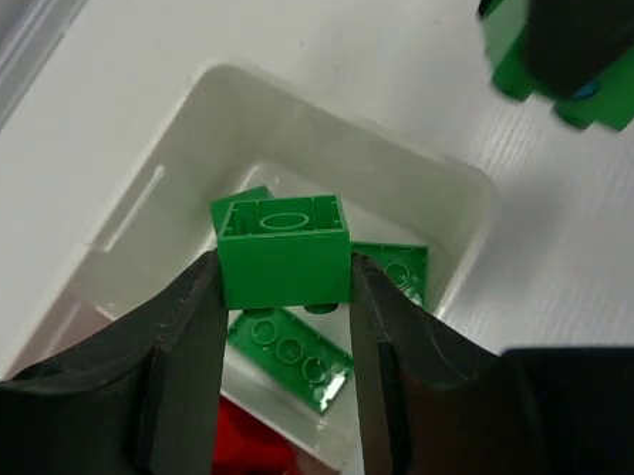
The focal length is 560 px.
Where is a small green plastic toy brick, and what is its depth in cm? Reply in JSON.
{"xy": [287, 347], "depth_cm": 28.2}
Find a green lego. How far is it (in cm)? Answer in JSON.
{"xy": [282, 246], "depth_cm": 13.2}
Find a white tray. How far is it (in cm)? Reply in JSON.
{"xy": [243, 130], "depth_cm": 29.5}
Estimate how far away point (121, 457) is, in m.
0.065
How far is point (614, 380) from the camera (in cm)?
3.2
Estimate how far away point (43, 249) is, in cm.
33.4
